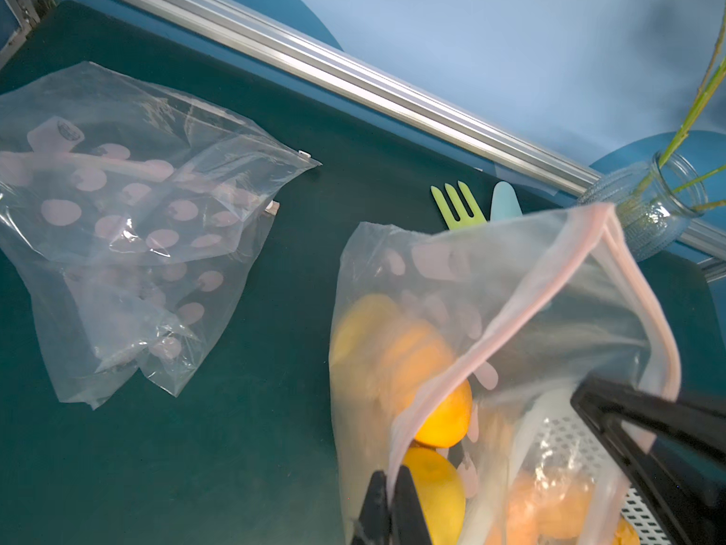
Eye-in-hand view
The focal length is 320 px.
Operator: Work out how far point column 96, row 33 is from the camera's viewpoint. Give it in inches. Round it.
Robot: Approx. 16 in.
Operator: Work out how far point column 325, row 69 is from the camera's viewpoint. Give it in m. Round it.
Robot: Approx. 0.39 m.
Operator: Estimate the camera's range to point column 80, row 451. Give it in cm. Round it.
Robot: Approx. 26 cm.
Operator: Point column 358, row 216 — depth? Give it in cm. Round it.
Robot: Approx. 41 cm.
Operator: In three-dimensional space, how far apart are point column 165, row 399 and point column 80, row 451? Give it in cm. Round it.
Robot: Approx. 6 cm.
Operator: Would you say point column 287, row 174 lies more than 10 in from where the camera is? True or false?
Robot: True.
